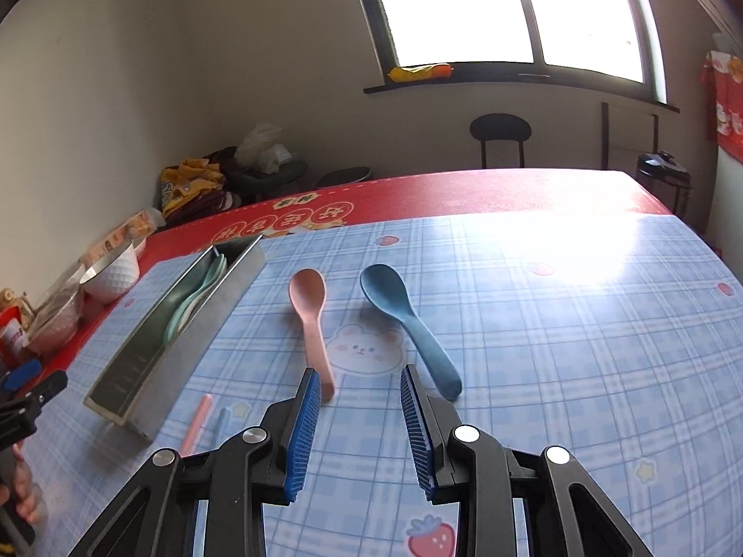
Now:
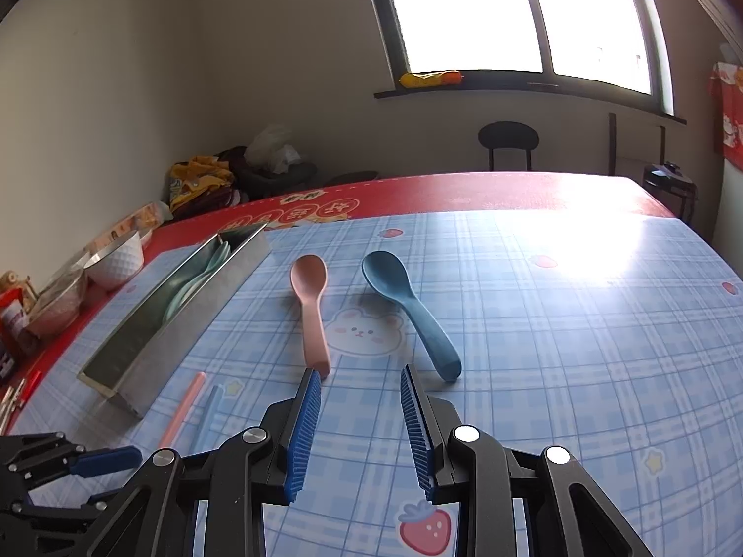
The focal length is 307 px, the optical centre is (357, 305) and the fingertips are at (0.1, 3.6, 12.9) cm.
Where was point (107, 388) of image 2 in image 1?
[117, 416]
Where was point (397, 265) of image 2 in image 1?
[396, 279]
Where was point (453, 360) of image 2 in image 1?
[453, 379]
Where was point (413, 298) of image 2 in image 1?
[412, 315]
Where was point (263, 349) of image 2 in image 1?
[267, 368]
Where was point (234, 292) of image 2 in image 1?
[233, 308]
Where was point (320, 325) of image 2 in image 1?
[322, 343]
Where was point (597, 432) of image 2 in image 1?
[592, 445]
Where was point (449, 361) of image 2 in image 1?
[449, 380]
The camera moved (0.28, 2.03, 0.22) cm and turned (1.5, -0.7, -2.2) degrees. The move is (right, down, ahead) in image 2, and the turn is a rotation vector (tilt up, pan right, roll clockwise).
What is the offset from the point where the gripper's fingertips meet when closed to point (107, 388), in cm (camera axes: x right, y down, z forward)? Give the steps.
Match in image 1: (117, 416)
Lens distortion: too large to triangulate
Estimated depth ≈ 17.5 cm
Right of the camera ≈ -19.8 cm
Down from the camera ≈ 6.6 cm
From the fingertips = (right, down, depth) - fingertips = (-19.8, 6.6, 17.5) - (0.1, 3.6, 12.9) = (-19.9, 3.0, 4.6) cm
If I closed now, would that point be between the fingertips? no
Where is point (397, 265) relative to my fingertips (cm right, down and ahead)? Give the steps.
Match in image 1: (396, 279)
Lens distortion: small
Without the rotation = (396, 279) rotated by (-1.5, 0.7, 2.2) degrees = (401, 289)
Parallax in y = 289 - 265 = 24 px
Pixels from centre = 289 - 305 = -16 px
Depth = (focal length * move down - pixels from centre * move ahead) / parallax = (307 * 2.03 - (-16) * 0.22) / 24 = (623.21 - (-3.52)) / 24 = 626.73 / 24 = 26.1 cm
Right of the camera = (x - centre x) * depth / focal length = (397 - 357) * 26.1 / 307 = 3.4 cm
Down from the camera = (y - centre y) * depth / focal length = (265 - 305) * 26.1 / 307 = -3.4 cm
From the fingertips = (right, down, depth) - fingertips = (3.4, -3.4, 26.1) - (0.1, 3.6, 12.9) = (3.3, -7.0, 13.2) cm
If I closed now, would that point be between the fingertips? no
